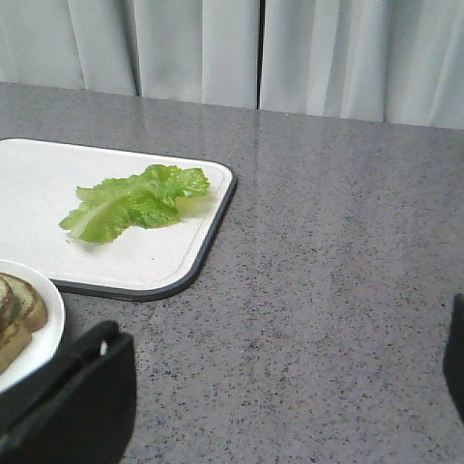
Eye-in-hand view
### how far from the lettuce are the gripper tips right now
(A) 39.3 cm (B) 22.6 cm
A

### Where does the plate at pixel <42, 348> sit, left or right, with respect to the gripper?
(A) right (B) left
B

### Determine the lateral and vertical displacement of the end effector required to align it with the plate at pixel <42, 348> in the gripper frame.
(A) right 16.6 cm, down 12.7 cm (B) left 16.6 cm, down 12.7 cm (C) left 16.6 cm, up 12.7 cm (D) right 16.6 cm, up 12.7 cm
B

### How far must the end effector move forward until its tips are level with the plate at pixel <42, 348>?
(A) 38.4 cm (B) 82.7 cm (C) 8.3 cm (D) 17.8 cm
D

